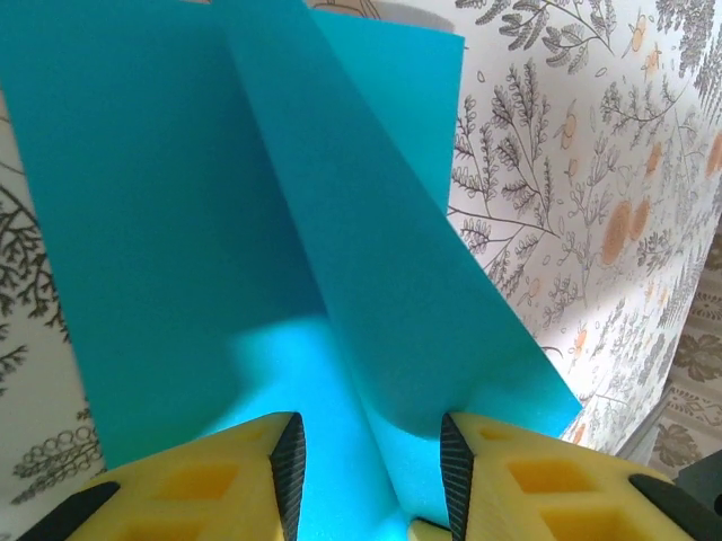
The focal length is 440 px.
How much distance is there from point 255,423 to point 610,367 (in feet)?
1.095

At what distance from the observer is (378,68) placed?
101 millimetres

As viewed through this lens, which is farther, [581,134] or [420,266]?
[581,134]

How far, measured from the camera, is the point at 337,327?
0.344 feet

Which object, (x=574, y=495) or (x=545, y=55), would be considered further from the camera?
(x=545, y=55)

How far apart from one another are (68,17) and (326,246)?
5.6 cm

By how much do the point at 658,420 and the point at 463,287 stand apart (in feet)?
2.228

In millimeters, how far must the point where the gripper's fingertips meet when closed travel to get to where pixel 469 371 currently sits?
25

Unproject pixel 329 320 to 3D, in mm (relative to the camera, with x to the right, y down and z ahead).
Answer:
(-9, 13, 112)

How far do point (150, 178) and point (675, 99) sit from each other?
0.305m

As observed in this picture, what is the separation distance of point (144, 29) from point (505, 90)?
10.8 centimetres

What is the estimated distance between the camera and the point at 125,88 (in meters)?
0.069

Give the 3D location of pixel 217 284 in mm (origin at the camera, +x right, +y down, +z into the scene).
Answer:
(-30, 3, 89)

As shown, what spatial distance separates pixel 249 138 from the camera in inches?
3.39

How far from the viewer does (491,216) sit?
15.5cm

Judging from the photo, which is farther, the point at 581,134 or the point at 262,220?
the point at 581,134

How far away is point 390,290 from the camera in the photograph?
93 millimetres

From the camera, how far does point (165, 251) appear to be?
0.265 feet

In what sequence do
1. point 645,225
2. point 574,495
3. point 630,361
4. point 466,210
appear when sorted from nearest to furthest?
point 574,495
point 466,210
point 645,225
point 630,361

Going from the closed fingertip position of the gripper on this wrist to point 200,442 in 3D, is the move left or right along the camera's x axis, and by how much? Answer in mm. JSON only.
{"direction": "left", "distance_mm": 30}

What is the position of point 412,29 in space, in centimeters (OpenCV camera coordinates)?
(1.1, -5.8, 10.5)

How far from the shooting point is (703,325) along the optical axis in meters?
0.571

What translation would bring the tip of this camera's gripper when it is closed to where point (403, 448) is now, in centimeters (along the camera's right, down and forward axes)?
(0.8, 1.3, 2.3)

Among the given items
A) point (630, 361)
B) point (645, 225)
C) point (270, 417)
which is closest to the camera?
point (270, 417)

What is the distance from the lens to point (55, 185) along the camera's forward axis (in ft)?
0.218

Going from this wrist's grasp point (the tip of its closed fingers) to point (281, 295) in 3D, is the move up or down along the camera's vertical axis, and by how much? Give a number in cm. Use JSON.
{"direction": "up", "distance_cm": 2.9}

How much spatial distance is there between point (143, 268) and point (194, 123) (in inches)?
1.09
